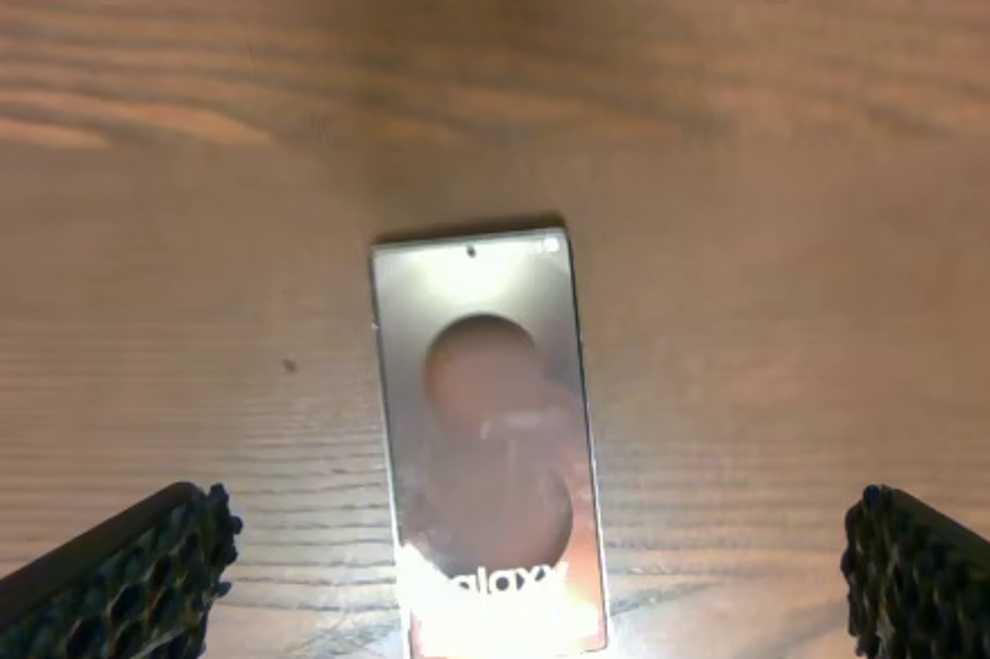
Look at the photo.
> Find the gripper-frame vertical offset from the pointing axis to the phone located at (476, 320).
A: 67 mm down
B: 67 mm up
A
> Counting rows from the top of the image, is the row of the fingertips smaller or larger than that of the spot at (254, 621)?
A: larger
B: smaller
B
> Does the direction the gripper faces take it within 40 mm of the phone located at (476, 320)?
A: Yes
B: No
B
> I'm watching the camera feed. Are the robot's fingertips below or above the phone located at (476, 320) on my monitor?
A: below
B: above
A
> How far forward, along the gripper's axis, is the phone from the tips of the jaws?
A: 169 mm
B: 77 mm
A
